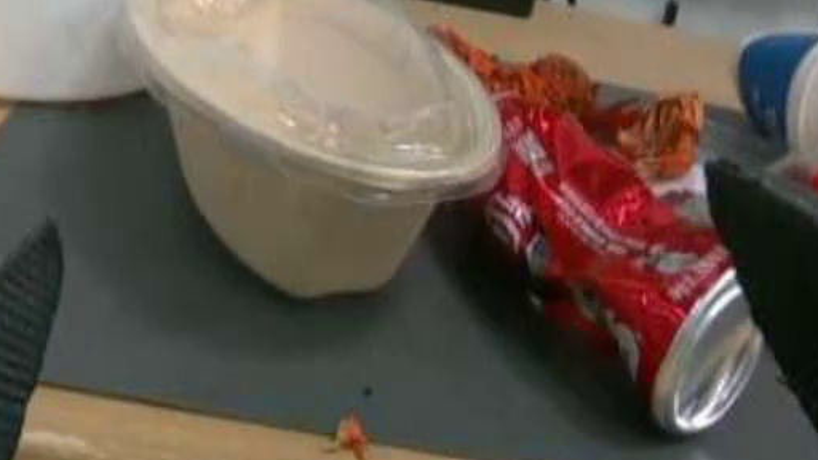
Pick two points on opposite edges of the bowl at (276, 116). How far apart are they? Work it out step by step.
Real span ≈ 13.4 cm
Endpoints: (191, 199), (394, 4)
Span in pixels = sqrt((394 - 191)^2 + (199 - 4)^2) = 281 px
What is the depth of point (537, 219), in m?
0.321
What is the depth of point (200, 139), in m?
0.296
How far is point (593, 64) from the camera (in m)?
0.683
